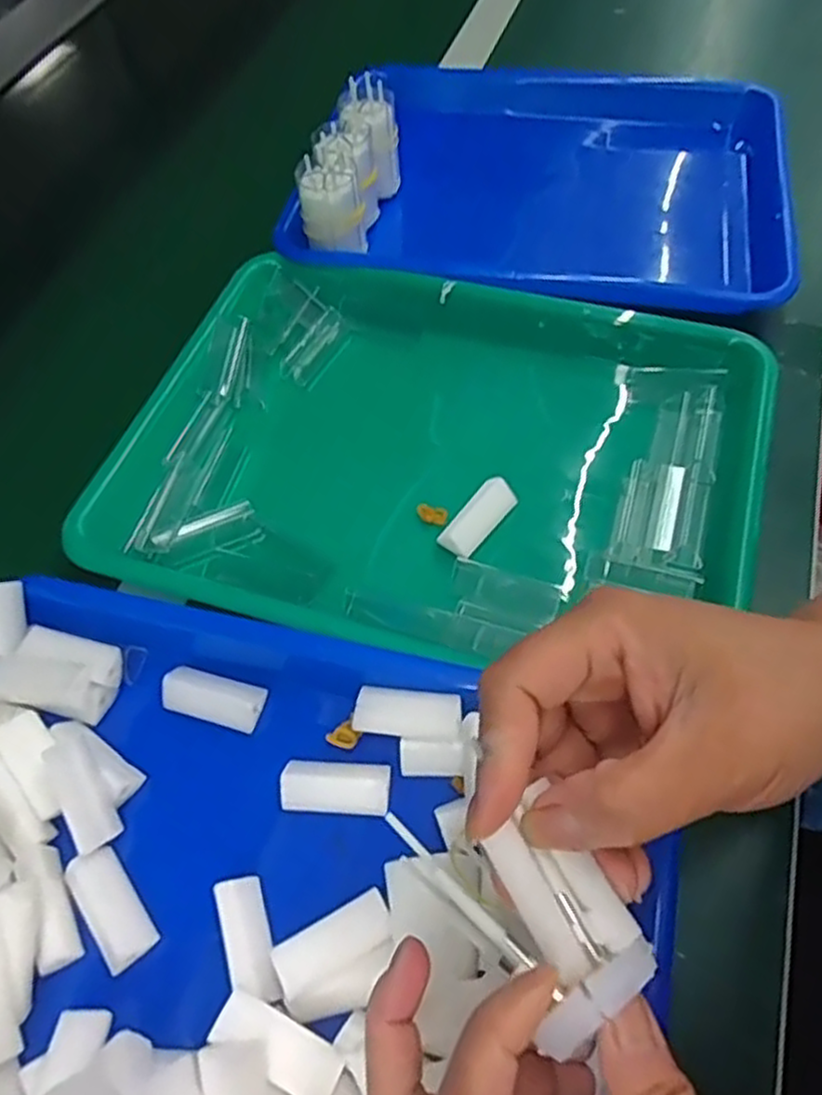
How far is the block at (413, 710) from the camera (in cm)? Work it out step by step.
Opposite edges: (353, 709), (461, 720)
True size: about 4.8 cm
Apparent size = sqrt((461 - 353)^2 + (720 - 709)^2) = 109 px
Focal length: about 720 px
Depth = focal length * true size / apparent size = 720 * 4.8 / 109 = 31.7 cm
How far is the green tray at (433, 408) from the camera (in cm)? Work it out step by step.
Opposite edges: (85, 488), (749, 596)
True size: about 37.6 cm
Apparent size = sqrt((749 - 85)^2 + (596 - 488)^2) = 673 px
Depth = focal length * true size / apparent size = 720 * 37.6 / 673 = 40.2 cm
